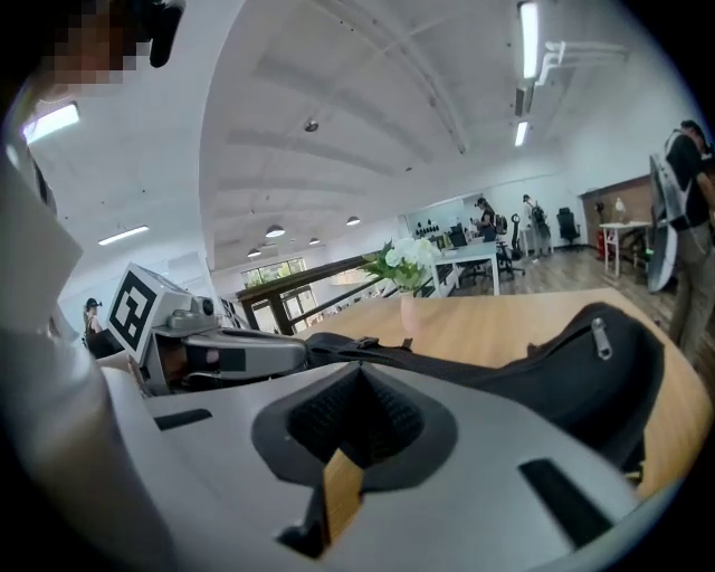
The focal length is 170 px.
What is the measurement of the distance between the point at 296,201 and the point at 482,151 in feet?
18.91

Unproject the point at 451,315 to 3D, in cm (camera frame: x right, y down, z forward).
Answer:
(31.2, 11.7, 52.1)

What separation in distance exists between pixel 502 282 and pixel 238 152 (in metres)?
5.31

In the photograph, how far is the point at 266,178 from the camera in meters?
3.38

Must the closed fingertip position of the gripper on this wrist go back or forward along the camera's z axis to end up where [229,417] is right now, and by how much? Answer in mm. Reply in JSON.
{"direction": "back", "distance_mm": 65}

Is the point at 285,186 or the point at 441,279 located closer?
the point at 441,279

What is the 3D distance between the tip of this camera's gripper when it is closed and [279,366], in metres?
0.07

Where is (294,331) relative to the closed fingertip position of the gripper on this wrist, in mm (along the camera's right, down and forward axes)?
(-342, 218, 744)

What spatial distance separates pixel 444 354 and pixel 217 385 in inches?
16.27

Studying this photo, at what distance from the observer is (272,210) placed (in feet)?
15.53

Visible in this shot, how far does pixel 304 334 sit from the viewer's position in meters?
0.70

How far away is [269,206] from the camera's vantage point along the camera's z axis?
14.760 feet

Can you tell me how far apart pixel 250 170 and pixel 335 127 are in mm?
2010

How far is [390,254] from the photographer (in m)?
0.43

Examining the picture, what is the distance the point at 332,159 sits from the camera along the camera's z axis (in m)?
3.57

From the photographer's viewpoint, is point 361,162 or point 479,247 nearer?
point 479,247

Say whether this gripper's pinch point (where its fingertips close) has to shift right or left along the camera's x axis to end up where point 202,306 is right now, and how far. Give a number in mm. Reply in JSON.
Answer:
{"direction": "left", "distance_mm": 156}

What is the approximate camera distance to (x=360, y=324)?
26.08 inches

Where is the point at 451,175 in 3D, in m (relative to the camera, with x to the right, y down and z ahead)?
(2.859, -3.246, 4.326)

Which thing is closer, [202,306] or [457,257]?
[202,306]

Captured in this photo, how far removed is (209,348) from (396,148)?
5.08 meters

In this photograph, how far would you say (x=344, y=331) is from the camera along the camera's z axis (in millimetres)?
639

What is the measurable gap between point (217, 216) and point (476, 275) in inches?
256.03

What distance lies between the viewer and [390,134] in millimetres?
3083

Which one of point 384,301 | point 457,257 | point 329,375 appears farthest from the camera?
point 457,257

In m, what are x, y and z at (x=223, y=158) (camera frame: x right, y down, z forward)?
(-2.564, -2.331, 2.239)

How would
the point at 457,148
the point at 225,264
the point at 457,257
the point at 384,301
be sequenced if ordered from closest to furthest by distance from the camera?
the point at 384,301 < the point at 457,257 < the point at 457,148 < the point at 225,264
